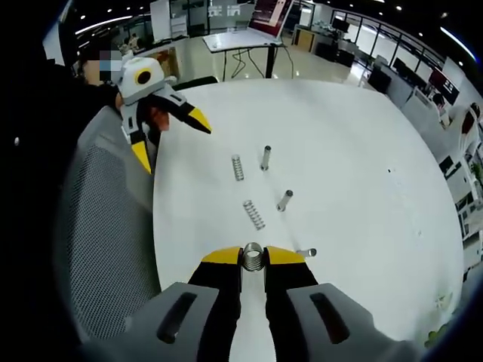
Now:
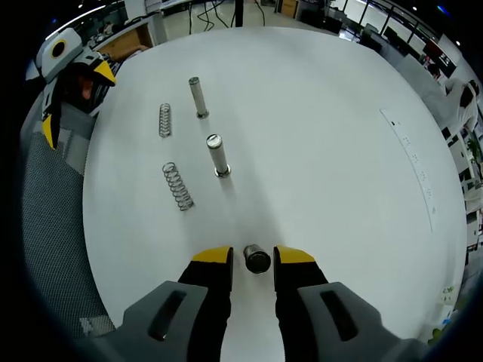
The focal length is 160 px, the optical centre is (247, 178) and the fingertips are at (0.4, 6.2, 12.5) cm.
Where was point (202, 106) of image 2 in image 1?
[266, 163]
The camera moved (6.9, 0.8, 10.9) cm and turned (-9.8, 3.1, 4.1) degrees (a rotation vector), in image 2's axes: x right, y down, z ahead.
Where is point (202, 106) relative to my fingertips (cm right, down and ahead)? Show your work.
Same point in image 1: (266, 163)
Lens distortion: small
Corrected for the turn = (266, 163) rotated by (9.8, -3.1, -4.1) degrees = (256, 134)
Shift in x = 256 - 202 = 54 px
Pixels from centre = 256 - 247 = 9 px
Depth = (focal length * move right - pixels from centre * move ahead) / shift = (160 * 6.9 - 9 * 10.9) / 54 = (1104 - 98.1) / 54 = 1005.9 / 54 = 18.6 cm
Right of the camera ~ -5.8 cm
Down from the camera ~ -9.1 cm
From the fingertips = (right, down, depth) - fingertips = (-5.8, -9.1, 18.6) - (0.4, 6.2, 12.5) = (-6.2, -15.3, 6.1) cm
Would closing now pinch that exact spot? no
